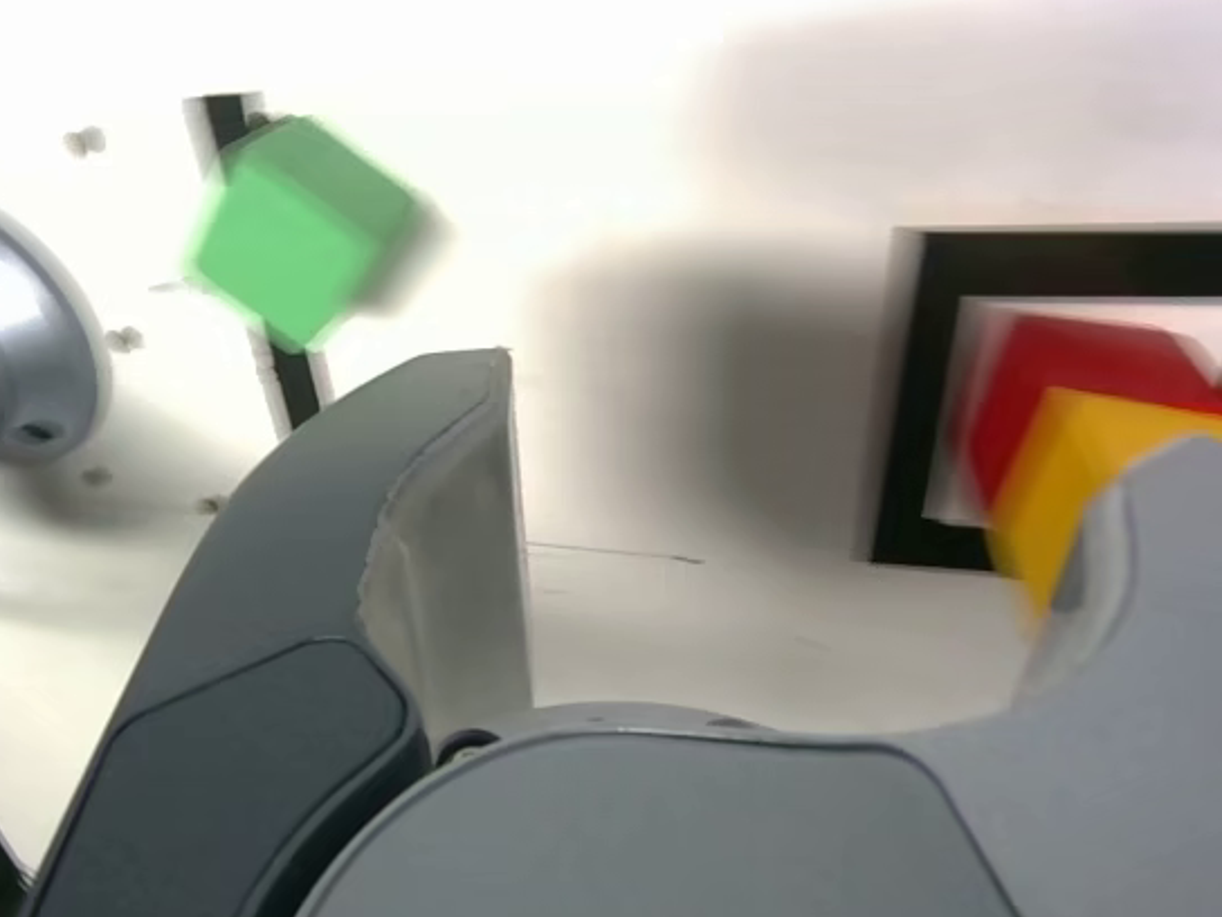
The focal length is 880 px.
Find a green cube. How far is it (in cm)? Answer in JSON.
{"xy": [306, 225], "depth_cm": 21.2}
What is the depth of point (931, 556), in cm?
26.3
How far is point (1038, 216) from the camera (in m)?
0.206
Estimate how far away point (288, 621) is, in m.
0.077
